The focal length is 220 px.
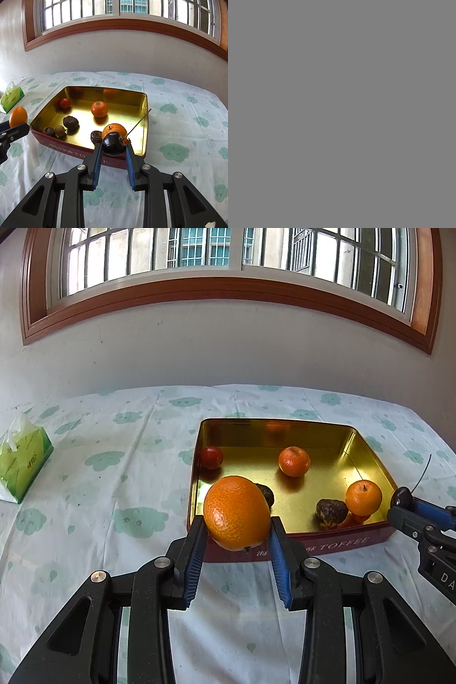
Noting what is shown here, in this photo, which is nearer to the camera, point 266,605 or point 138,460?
point 266,605

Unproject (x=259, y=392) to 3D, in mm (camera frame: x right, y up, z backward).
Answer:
(71, 145, -476)

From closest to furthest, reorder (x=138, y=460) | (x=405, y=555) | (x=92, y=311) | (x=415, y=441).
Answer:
(x=405, y=555), (x=138, y=460), (x=415, y=441), (x=92, y=311)

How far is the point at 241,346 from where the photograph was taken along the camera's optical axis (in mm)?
558

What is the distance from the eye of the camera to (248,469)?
0.287m

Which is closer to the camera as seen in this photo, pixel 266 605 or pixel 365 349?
pixel 266 605

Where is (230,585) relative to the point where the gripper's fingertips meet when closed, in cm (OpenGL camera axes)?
(-0.4, -7.6, -4.1)

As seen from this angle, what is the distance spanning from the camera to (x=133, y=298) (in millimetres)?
437

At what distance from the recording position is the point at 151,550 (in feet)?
0.630

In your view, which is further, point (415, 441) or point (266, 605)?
point (415, 441)

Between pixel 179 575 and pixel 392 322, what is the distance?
33.04 inches

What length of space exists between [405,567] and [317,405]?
381 mm

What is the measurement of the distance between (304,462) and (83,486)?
0.987 ft

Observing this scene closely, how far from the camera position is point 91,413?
410 millimetres

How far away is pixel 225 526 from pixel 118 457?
0.261 metres

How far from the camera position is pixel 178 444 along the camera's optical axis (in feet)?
1.071

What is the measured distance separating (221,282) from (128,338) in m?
0.304

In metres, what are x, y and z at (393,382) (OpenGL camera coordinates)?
(0.617, 0.289, -0.601)

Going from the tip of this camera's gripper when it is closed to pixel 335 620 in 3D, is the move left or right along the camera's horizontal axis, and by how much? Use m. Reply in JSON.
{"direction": "right", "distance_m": 0.026}

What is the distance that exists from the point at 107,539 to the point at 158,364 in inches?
20.93

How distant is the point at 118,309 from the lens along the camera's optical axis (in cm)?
45.1

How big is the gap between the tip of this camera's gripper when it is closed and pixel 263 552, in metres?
0.068

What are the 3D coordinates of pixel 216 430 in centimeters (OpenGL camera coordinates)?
(-1.6, 3.7, -30.5)

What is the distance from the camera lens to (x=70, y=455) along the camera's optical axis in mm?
301

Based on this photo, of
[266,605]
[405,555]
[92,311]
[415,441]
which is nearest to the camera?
[266,605]

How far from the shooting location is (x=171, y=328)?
0.514 m

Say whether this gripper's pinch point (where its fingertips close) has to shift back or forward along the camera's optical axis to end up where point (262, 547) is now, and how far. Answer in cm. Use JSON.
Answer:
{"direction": "forward", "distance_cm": 4.0}
